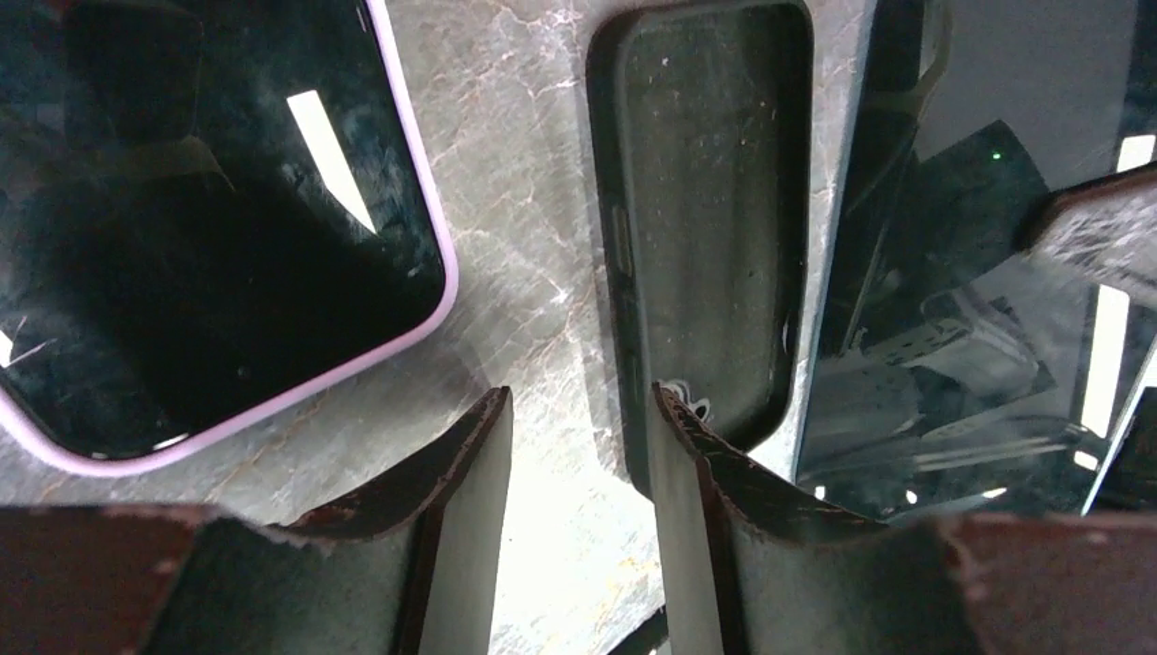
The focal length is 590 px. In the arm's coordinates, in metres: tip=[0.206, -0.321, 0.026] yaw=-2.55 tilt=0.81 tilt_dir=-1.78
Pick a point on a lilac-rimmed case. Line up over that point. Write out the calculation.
Lilac-rimmed case: pixel (18, 422)
Spot straight below the gripper: (541, 378)
Error right in the picture ≈ -0.100 m
Error up in the picture ≈ 0.026 m, ignoring height (the point only appears below the landing spot because of the viewpoint)
Picture right, in the arm's axes = (cos(yaw), sin(yaw)) = (cos(-2.55), sin(-2.55)) = (-0.830, -0.558)
Picture up, in the arm's axes = (-sin(yaw), cos(yaw)) = (0.558, -0.830)
Move = error right × picture right + error up × picture up = -0.100 × (-0.830, -0.558) + 0.026 × (0.558, -0.830) = (0.098, 0.034) m
New position = tip + move = (0.206, -0.321) + (0.098, 0.034) = (0.304, -0.287) m
Length of the move = √(0.098² + 0.034²) = 0.104 m
Lined up before the move (within 0.02 m)? 0.104 ≥ 0.02, so no
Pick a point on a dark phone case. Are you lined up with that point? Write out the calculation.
Dark phone case: pixel (696, 68)
Spot straight below the gripper: (541, 378)
Error right in the picture ≈ 0.048 m
Error up in the picture ≈ 0.081 m
Picture right, in the arm's axes = (cos(yaw), sin(yaw)) = (cos(-2.55), sin(-2.55)) = (-0.830, -0.558)
Picture up, in the arm's axes = (-sin(yaw), cos(yaw)) = (0.558, -0.830)
Move = error right × picture right + error up × picture up = 0.048 × (-0.830, -0.558) + 0.081 × (0.558, -0.830) = (0.005, -0.094) m
New position = tip + move = (0.206, -0.321) + (0.005, -0.094) = (0.211, -0.415) m
Length of the move = √(0.005² + (-0.094)²) = 0.094 m
Lined up (within 0.02 m)? 0.094 ≥ 0.02, so no
